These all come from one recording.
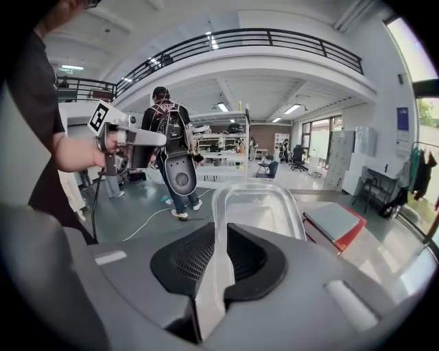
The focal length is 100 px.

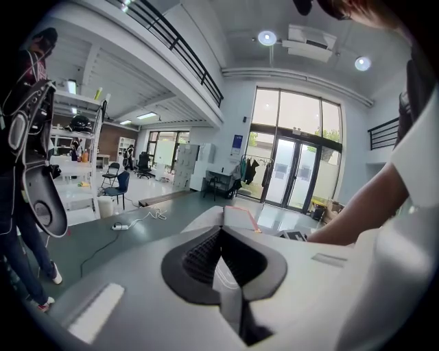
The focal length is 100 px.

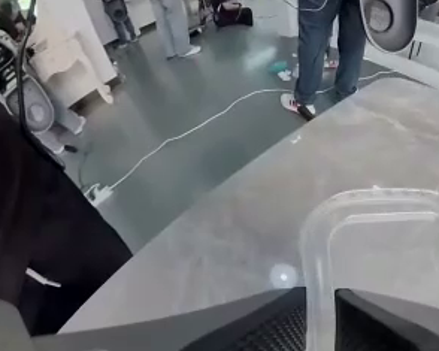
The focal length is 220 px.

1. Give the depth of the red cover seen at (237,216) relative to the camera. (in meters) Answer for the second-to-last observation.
0.55
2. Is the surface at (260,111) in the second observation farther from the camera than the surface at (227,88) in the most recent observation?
yep
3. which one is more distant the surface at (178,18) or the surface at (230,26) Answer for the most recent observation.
surface at (230,26)
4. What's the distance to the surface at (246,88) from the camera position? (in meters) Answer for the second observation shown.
3.20
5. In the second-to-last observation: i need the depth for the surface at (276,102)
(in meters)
3.08
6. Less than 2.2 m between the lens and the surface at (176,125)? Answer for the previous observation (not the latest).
nope
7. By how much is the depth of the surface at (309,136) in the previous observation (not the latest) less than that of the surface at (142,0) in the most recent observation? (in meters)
1.54
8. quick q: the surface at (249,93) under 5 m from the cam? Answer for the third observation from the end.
yep
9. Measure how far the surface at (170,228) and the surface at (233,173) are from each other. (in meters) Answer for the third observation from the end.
1.55
